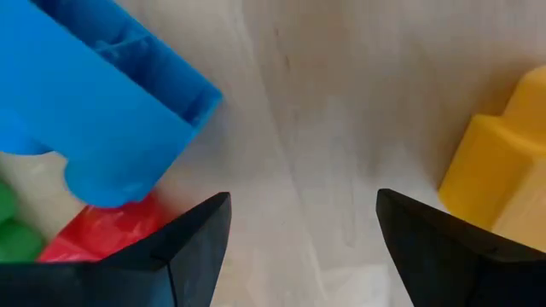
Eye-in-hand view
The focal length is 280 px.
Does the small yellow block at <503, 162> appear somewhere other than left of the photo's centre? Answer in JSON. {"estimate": "yes"}
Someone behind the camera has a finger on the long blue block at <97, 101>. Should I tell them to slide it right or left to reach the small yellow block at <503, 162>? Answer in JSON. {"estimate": "right"}
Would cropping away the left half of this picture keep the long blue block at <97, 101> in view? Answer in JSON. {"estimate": "no"}
